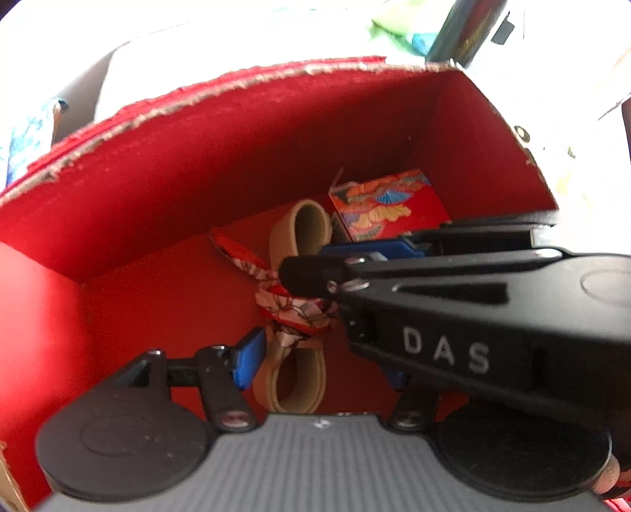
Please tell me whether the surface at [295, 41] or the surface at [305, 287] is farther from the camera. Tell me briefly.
Probably the surface at [295, 41].

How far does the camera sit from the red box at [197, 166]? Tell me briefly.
Approximately 13.7 cm.

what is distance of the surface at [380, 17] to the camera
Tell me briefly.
About 32.2 cm.

